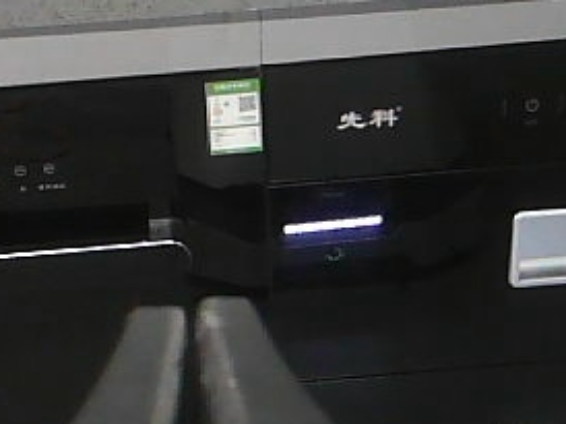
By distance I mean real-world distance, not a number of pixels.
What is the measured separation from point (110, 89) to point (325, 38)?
17.3cm

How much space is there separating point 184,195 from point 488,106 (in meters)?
0.260

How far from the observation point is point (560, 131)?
0.883 metres

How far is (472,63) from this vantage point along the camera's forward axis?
842 millimetres

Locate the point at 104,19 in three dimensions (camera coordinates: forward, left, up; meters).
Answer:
(0.747, 0.132, 0.142)

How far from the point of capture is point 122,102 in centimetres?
79.1

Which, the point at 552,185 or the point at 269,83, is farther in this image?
the point at 552,185

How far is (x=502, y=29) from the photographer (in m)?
0.827

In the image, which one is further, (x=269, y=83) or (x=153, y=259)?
(x=153, y=259)

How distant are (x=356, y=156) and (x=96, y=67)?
0.235 metres

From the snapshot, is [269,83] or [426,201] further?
[426,201]

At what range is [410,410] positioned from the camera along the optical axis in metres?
1.003

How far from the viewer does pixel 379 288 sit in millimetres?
933

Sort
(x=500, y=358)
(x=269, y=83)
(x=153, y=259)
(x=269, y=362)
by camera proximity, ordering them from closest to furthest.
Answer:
(x=269, y=362), (x=269, y=83), (x=153, y=259), (x=500, y=358)

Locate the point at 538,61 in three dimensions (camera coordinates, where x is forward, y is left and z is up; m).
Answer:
(0.849, -0.205, 0.123)

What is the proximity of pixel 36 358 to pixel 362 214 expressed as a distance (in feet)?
1.015

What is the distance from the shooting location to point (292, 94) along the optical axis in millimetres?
811

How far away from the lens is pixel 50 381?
0.908 meters

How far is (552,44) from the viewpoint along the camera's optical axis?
33.20 inches

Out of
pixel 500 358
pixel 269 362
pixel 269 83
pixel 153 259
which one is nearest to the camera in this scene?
pixel 269 362

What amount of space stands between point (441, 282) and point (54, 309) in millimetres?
340

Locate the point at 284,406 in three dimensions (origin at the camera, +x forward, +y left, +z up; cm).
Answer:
(9.0, 0.0, -1.7)

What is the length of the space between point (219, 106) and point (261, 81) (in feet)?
0.125
